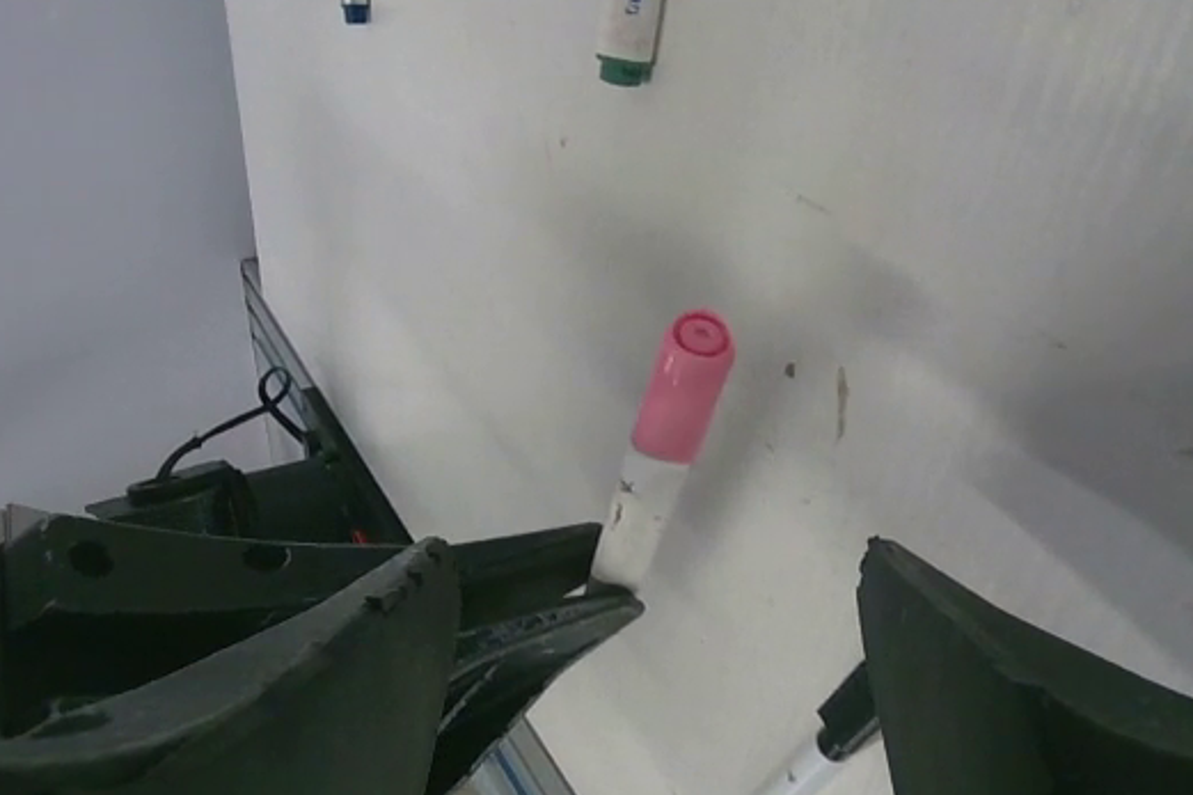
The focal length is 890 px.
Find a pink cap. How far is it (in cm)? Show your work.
Location: (697, 351)
Endpoints: (654, 374), (718, 399)
Apparent size = sqrt((718 - 654)^2 + (399 - 374)^2) = 69 px
Actual size: about 1.2 cm
Distance from the camera = focal length * actual size / apparent size = 890 * 1.2 / 69 = 15.5 cm
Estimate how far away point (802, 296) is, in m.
0.189
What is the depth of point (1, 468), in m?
0.749
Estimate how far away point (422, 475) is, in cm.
45.2
